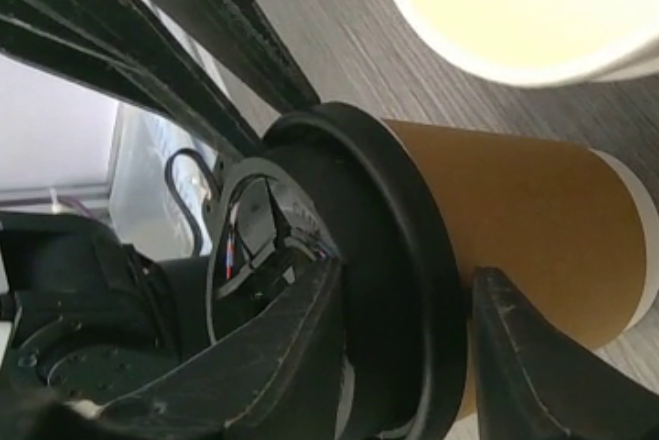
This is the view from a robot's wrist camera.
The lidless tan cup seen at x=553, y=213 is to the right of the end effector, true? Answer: Yes.
